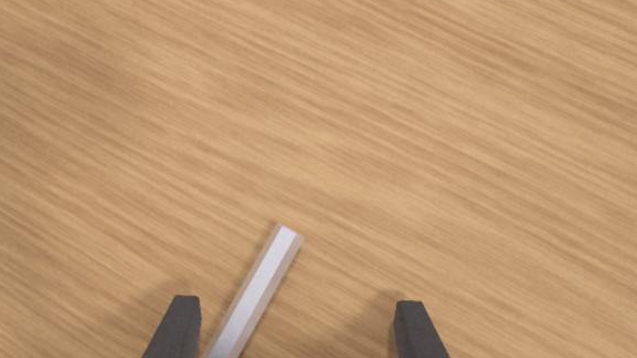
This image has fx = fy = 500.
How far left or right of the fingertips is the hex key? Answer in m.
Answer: Left: 0.016 metres.
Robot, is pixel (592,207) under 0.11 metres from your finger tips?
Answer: Yes.
